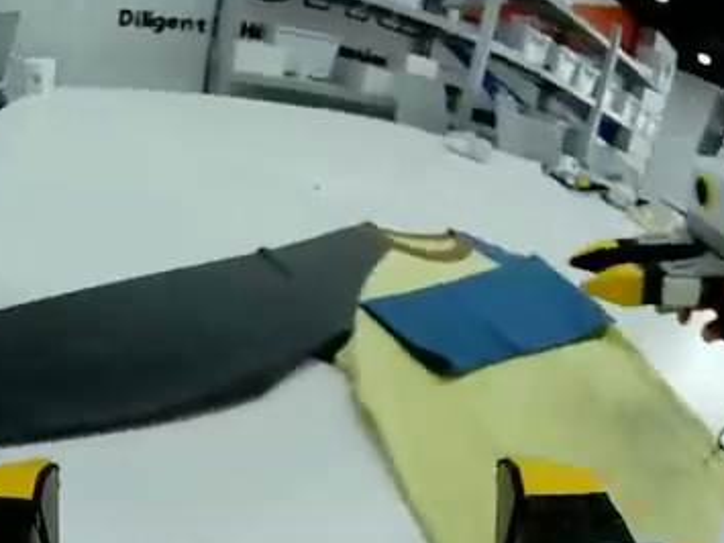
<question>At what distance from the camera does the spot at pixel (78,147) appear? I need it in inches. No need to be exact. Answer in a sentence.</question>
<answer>The spot at pixel (78,147) sits 17 in from the camera.</answer>
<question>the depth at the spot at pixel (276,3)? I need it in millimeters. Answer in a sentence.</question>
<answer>The spot at pixel (276,3) sits 2259 mm from the camera.</answer>
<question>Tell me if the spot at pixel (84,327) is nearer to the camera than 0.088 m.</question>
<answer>No.</answer>
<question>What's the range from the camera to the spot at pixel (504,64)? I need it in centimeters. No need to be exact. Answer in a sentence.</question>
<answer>From the viewpoint of this photo, the spot at pixel (504,64) is 320 cm away.</answer>
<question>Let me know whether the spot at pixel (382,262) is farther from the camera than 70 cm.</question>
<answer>No.</answer>
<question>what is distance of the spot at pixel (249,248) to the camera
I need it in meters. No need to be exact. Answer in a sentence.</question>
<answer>The distance from the camera to the spot at pixel (249,248) is 0.35 m.</answer>
